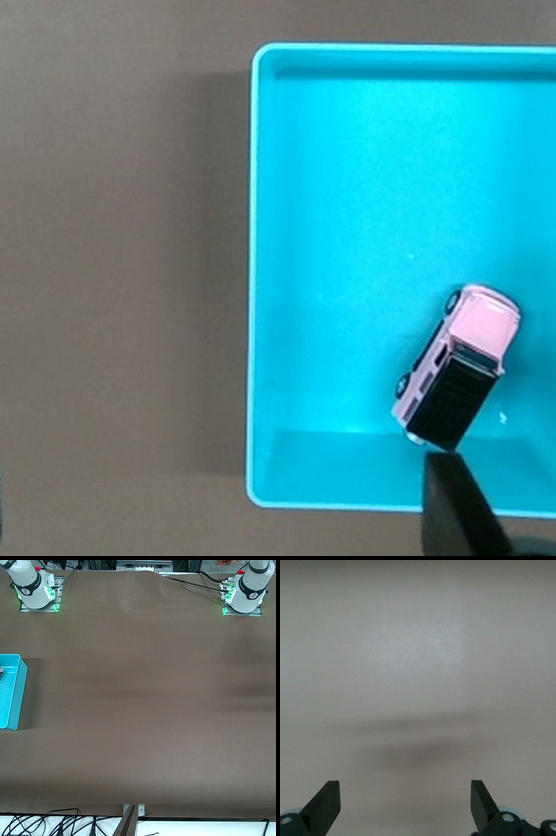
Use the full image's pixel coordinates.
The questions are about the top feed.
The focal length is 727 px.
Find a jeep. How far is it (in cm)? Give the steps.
Pixel: (459, 364)
Edge pixels: (415, 438), (501, 294)
Apparent span = √((501 − 415)² + (438 − 294)²) = 168 px
Actual span ≈ 12.8 cm
Depth = focal length × actual span ÷ apparent span = 727 × 12.8 ÷ 168 = 55.4 cm
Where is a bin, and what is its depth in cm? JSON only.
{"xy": [412, 201], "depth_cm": 57.2}
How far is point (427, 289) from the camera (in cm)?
58.2
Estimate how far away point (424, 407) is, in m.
0.534
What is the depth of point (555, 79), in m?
0.552
